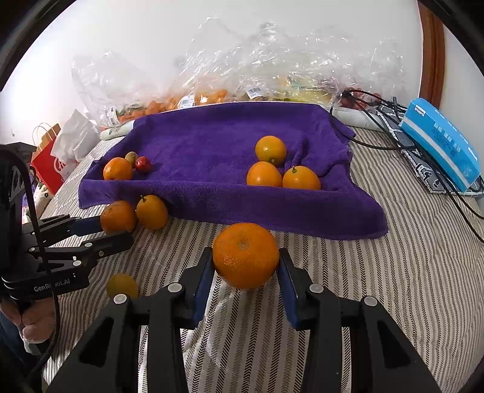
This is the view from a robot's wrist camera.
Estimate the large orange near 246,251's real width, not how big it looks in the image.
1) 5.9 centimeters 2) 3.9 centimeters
2)

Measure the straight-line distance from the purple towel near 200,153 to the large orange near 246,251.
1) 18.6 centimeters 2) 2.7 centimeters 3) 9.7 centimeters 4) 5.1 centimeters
1)

